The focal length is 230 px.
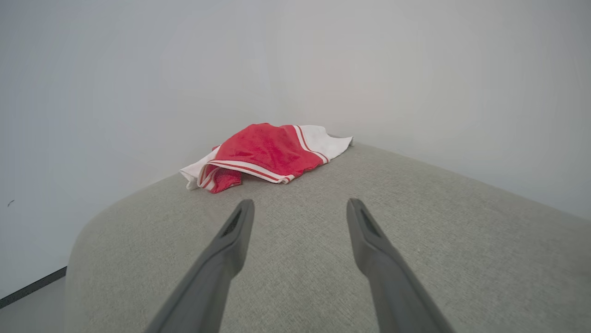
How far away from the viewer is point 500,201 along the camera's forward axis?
272 millimetres

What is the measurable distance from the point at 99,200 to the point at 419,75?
1.00 meters

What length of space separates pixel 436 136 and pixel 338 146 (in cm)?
19.5

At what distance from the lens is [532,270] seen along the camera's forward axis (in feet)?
0.63

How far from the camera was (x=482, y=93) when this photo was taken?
1.170 ft

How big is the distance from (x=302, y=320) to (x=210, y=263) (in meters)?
0.15

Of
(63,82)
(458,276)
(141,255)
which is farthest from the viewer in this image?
(63,82)

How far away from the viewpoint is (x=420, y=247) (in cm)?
22.7

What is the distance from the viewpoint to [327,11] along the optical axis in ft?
1.70

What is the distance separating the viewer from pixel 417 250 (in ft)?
0.73

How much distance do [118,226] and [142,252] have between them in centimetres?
9.9

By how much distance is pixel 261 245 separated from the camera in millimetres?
257

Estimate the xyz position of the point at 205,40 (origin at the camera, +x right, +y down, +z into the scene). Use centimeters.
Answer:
(-29.5, -41.6, 75.1)

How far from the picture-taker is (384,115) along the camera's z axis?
1.697 feet

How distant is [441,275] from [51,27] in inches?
36.96

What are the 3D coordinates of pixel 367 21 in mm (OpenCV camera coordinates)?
(147, -286, 447)

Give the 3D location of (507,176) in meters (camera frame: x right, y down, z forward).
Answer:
(0.365, 0.018, 0.378)

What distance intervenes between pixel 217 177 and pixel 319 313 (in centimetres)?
25.2

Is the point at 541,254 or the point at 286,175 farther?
the point at 286,175

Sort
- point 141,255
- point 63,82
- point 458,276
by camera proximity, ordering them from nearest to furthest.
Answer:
point 458,276
point 141,255
point 63,82

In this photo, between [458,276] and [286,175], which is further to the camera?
[286,175]

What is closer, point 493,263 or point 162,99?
point 493,263

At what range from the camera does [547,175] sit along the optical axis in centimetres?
33.5
